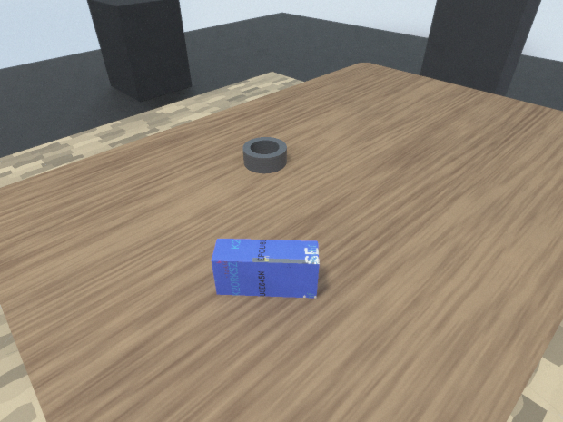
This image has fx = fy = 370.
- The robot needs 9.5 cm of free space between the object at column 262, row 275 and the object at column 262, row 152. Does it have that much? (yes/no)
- yes
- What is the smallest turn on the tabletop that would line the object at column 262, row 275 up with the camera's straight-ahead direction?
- approx. 88 deg
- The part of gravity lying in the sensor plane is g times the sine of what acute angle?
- approx. 52 deg
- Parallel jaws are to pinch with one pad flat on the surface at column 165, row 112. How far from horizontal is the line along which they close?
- approx. 90 deg
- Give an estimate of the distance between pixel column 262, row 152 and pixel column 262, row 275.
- approx. 20.5 cm
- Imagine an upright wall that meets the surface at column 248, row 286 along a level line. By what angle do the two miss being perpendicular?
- approx. 90 deg
